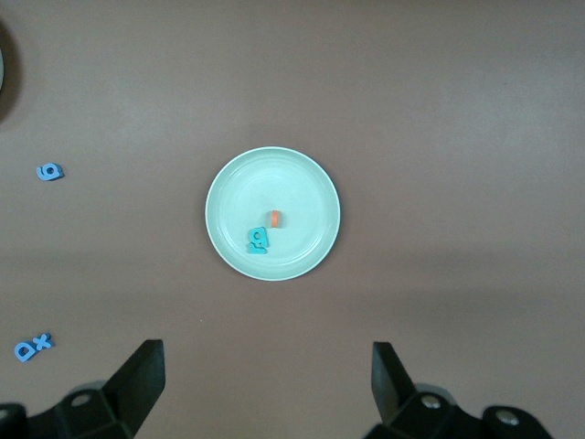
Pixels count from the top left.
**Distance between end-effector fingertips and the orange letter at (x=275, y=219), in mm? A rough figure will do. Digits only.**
375

